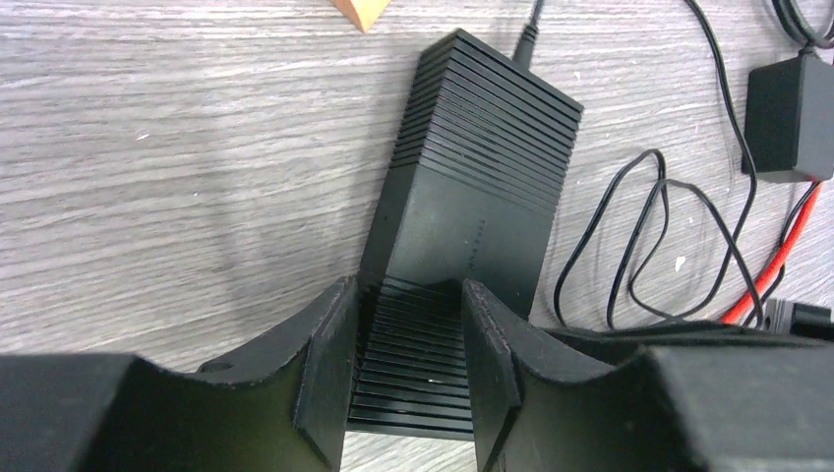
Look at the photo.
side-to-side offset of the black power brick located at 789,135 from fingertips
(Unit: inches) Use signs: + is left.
-9.0
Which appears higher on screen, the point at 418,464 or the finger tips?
the finger tips
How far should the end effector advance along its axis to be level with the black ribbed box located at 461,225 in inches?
0.7
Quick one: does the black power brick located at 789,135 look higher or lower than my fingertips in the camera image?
higher
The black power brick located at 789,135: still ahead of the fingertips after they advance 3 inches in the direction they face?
yep
